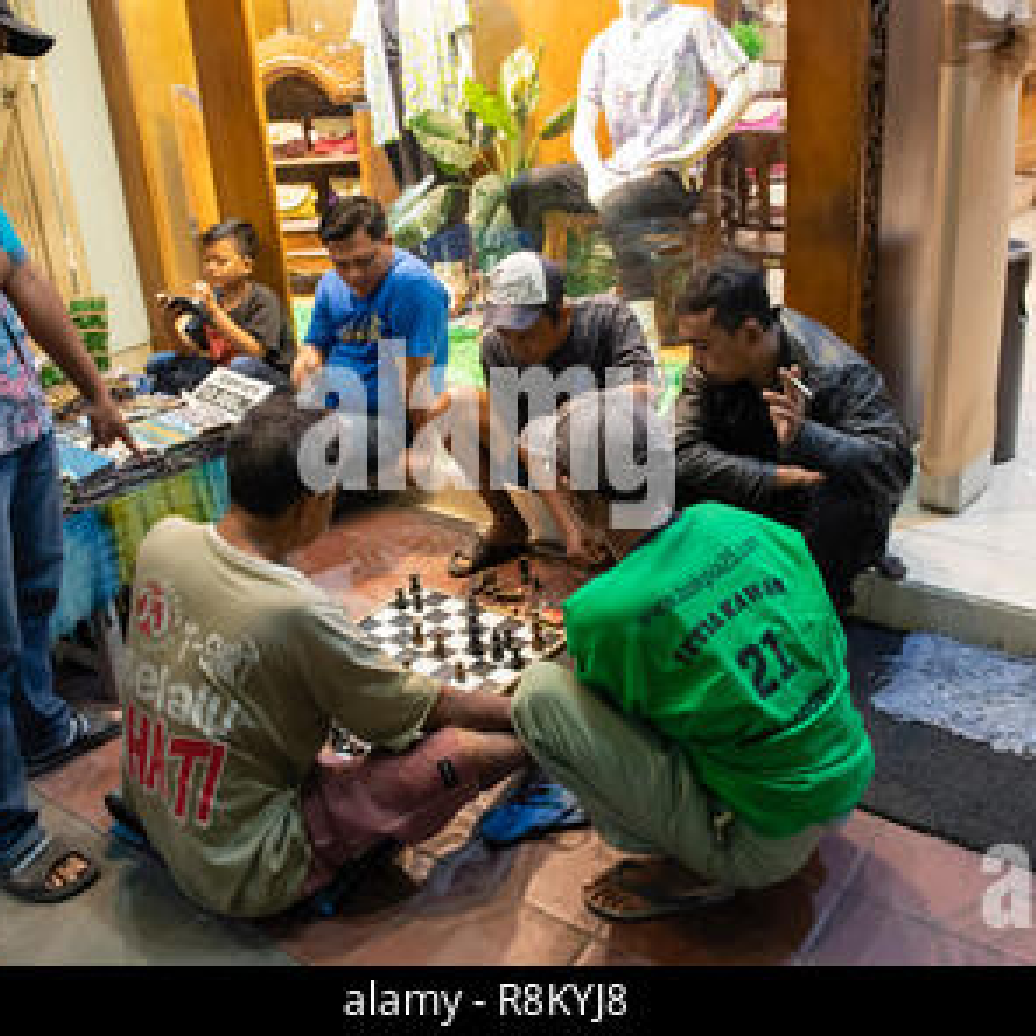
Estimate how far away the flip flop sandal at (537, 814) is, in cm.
239.6
